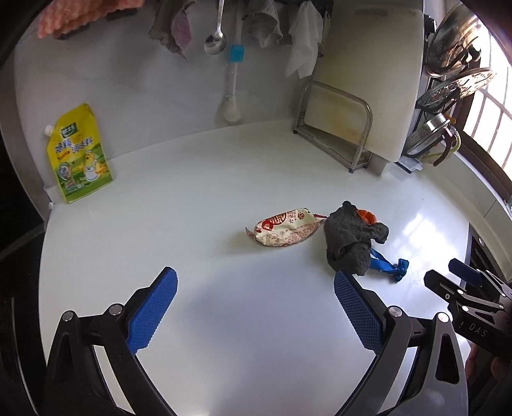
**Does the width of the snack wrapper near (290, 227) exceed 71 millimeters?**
no

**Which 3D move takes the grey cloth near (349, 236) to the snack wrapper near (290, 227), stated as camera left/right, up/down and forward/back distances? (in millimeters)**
left: 74 millimeters, up: 11 millimeters and forward: 25 millimeters

